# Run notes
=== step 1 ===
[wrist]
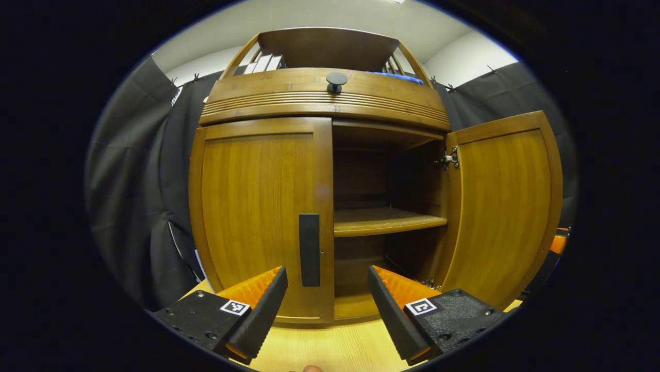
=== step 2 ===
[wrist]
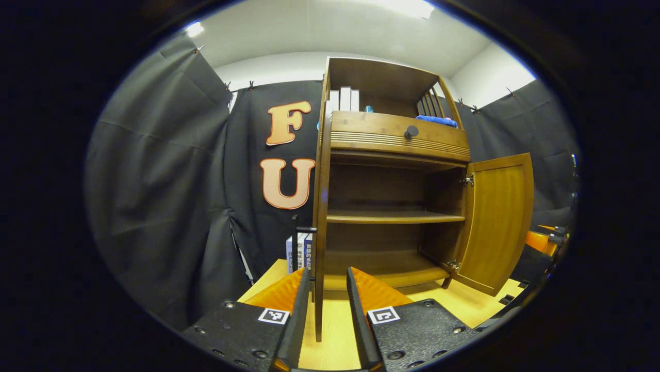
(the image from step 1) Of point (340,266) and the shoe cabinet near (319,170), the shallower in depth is the shoe cabinet near (319,170).
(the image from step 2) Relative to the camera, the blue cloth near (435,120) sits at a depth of 498 mm.
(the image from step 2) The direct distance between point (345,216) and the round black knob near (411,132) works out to 365 mm.
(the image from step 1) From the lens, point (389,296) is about 84 mm away.
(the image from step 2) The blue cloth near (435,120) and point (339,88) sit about 623 mm from each other.
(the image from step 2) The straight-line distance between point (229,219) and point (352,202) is 729 mm.
